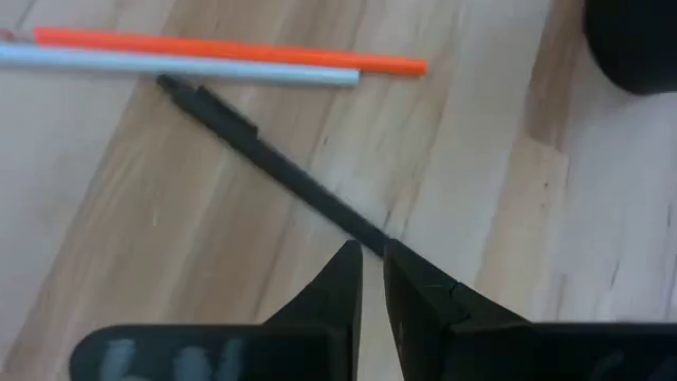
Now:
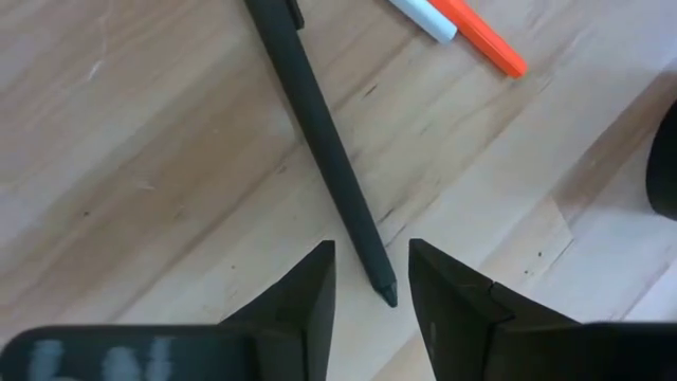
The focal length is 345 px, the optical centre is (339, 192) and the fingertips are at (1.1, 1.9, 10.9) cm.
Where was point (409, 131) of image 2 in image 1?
[370, 151]
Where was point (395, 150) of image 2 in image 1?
[366, 169]
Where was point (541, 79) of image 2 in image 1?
[450, 62]
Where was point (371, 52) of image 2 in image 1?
[312, 117]
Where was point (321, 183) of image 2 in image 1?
[325, 218]
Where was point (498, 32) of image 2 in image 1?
[396, 53]
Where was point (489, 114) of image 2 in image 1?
[424, 106]
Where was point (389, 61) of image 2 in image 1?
[327, 116]
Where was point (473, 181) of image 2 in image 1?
[443, 157]
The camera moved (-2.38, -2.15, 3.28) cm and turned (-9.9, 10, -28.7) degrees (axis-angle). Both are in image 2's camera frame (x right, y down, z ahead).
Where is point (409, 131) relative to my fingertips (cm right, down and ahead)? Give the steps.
Match in image 1: (370, 151)
Lens distortion: small
Without the rotation = (370, 151) rotated by (9.9, -10, 28.7) degrees = (343, 97)
Disparity in x = 343 - 409 = -66 px
Pixels from centre = 343 - 339 = 4 px
Depth = (focal length * move right - pixels from centre * move ahead) / disparity = (345 * (-2.38) - 4 * 3.28) / (-66) = (-821.1 - 13.12) / (-66) = -834.22 / (-66) = 12.6 cm
Right of the camera = (x - centre x) * depth / focal length = (409 - 339) * 12.6 / 345 = 2.6 cm
Down from the camera = (y - centre y) * depth / focal length = (131 - 192) * 12.6 / 345 = -2.2 cm
Offset = (right, down, depth) - fingertips = (2.6, -2.2, 12.6) - (1.1, 1.9, 10.9) = (1.5, -4.1, 1.7) cm
Would the fingertips close on that exact spot? no
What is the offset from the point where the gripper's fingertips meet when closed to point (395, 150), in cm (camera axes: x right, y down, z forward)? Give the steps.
Match in image 1: (366, 169)
Lens distortion: small
Without the rotation = (366, 169) rotated by (9.9, -10, 28.7) degrees = (331, 112)
Disparity in x = 331 - 395 = -64 px
Pixels from centre = 331 - 339 = -8 px
Depth = (focal length * move right - pixels from centre * move ahead) / disparity = (345 * (-2.38) - (-8) * 3.28) / (-64) = (-821.1 - (-26.24)) / (-64) = -794.86 / (-64) = 12.4 cm
Right of the camera = (x - centre x) * depth / focal length = (395 - 339) * 12.4 / 345 = 2.0 cm
Down from the camera = (y - centre y) * depth / focal length = (150 - 192) * 12.4 / 345 = -1.5 cm
Offset = (right, down, depth) - fingertips = (2.0, -1.5, 12.4) - (1.1, 1.9, 10.9) = (0.9, -3.4, 1.5) cm
Would the fingertips close on that exact spot? no
